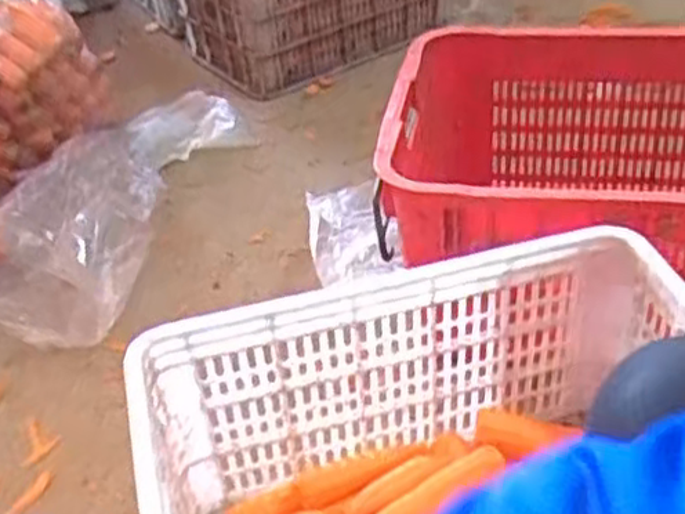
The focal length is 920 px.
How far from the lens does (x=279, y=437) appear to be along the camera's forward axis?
1.014m

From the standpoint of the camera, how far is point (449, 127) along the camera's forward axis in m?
1.358

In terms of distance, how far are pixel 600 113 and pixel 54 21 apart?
98.5 centimetres

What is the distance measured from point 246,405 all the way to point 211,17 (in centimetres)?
128.4

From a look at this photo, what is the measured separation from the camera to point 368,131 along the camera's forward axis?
5.789ft

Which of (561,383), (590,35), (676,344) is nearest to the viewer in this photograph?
(676,344)

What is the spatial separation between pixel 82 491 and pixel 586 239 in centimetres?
67.4

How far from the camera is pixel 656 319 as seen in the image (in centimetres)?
92.5

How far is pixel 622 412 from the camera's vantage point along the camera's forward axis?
0.481 m

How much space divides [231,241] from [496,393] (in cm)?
64.3

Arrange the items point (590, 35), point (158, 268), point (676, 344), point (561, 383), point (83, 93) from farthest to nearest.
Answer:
point (83, 93) → point (158, 268) → point (590, 35) → point (561, 383) → point (676, 344)

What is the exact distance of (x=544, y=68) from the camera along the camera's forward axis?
56.56 inches

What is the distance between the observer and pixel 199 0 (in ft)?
6.737

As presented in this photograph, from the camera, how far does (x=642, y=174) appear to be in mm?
1475

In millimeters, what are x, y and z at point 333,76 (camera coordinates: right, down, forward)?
(-20, -412, 2098)

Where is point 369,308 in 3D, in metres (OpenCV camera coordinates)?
(0.028, 0.053, 0.938)

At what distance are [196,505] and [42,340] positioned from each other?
436mm

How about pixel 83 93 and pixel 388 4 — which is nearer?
pixel 83 93

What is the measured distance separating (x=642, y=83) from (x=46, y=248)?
930 millimetres

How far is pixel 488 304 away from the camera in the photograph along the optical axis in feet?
3.212

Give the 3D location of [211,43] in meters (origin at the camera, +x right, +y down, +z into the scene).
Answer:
(-0.299, -0.489, 2.111)

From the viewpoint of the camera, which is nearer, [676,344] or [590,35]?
[676,344]
